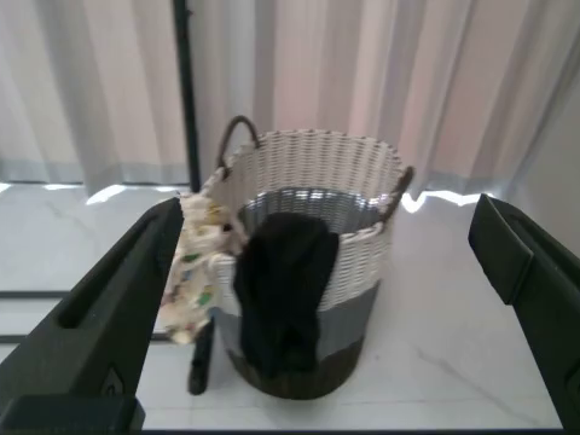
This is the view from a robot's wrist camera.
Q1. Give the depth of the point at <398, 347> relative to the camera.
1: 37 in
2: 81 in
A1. 1

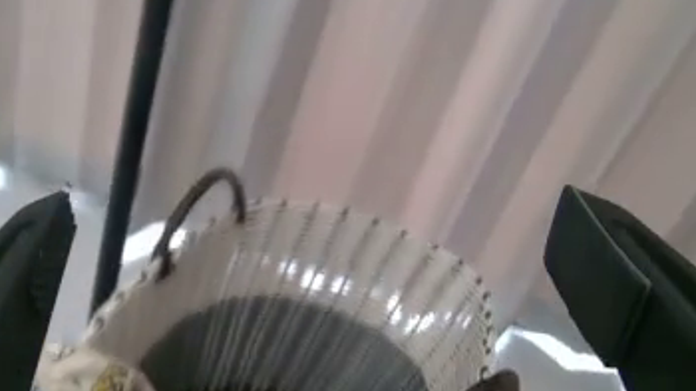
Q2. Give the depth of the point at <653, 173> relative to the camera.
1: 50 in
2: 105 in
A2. 1

